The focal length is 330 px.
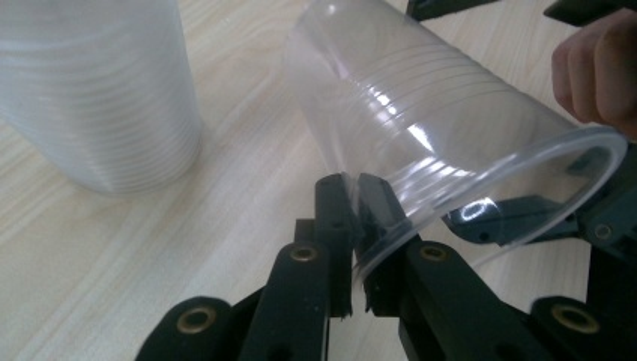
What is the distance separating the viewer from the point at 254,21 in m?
0.231

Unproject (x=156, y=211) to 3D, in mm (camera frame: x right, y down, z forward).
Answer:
(-79, 15, 159)

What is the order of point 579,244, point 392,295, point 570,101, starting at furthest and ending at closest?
point 579,244 → point 570,101 → point 392,295

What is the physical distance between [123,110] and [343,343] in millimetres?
133

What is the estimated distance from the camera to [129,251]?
0.149 metres

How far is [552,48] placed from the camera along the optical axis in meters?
0.295

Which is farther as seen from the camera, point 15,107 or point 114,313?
point 114,313

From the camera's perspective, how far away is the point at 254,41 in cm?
22.3

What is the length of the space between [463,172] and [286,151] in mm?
124

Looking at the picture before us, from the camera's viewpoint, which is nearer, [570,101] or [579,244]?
[570,101]

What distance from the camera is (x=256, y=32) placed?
227 mm

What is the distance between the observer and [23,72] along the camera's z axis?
88 mm

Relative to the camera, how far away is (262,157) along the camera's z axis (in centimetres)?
18.5

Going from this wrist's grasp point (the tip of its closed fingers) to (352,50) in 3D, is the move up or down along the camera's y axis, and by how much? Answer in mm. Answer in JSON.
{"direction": "up", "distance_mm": 54}

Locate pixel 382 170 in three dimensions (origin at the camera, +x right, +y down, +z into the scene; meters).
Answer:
(0.017, -0.003, 0.090)

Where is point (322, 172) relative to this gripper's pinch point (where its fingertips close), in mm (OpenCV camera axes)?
(-8, -12, 75)

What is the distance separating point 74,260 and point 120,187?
3.7 centimetres

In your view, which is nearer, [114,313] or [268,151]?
[114,313]

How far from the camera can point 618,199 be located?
0.089 meters

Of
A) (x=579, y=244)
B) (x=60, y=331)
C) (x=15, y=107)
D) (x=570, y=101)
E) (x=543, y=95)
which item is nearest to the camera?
(x=15, y=107)

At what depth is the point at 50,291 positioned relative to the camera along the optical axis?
13.6cm

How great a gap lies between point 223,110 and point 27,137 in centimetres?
9.2

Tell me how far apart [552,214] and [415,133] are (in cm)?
4.6

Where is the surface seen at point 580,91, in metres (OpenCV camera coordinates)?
(0.125, -0.043, 0.155)

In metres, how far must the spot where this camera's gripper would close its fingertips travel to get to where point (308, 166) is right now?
0.078

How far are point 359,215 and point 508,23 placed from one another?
30.9cm

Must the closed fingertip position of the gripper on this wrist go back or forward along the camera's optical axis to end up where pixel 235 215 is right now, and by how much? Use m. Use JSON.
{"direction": "forward", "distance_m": 0.053}
